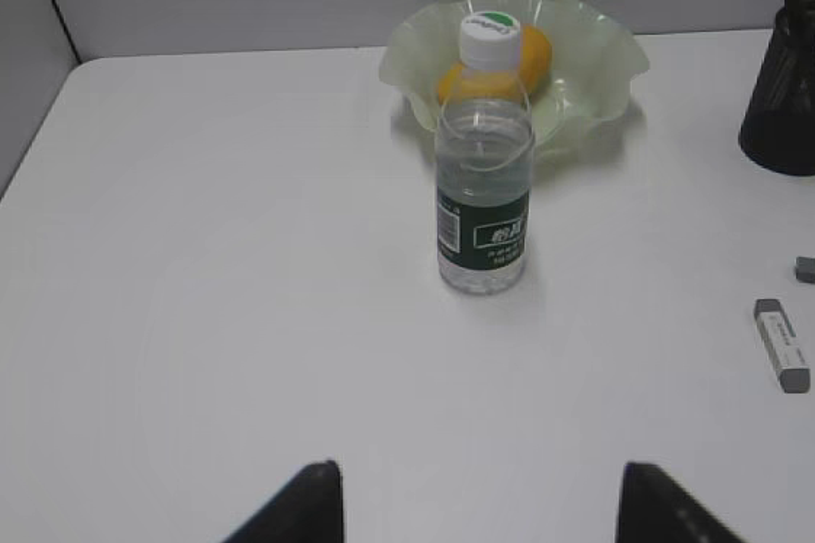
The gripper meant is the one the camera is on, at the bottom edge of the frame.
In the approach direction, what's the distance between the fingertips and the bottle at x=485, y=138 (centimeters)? 30.7 cm ahead.
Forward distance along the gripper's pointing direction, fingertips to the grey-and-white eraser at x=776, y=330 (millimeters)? Around 313 mm to go.
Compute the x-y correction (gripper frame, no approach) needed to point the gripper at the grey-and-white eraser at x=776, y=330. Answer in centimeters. Move 18.9 cm to the right and 8.8 cm down.
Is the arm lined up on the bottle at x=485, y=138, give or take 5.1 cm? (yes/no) Yes
